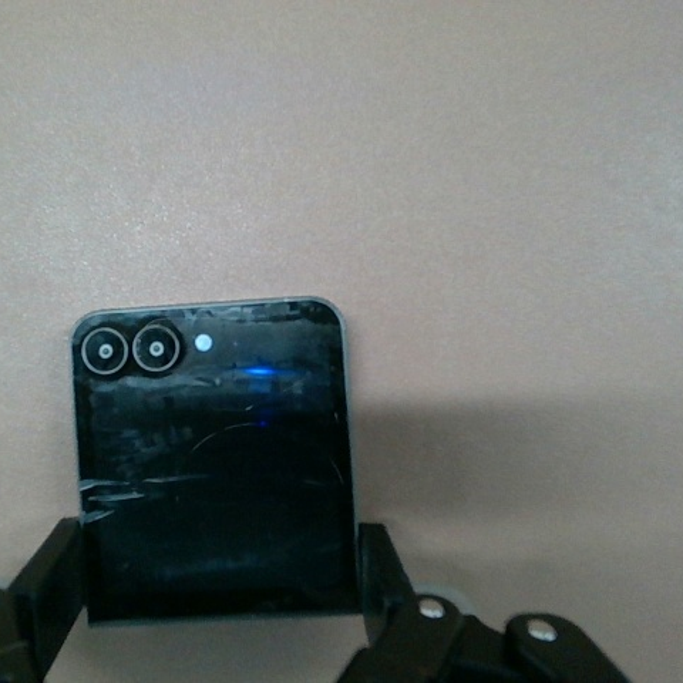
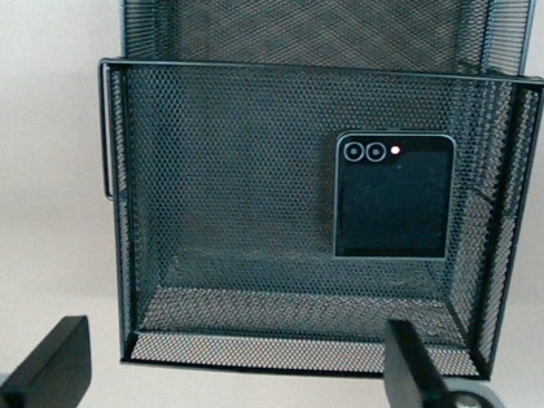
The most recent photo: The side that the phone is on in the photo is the right.
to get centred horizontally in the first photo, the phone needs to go right.
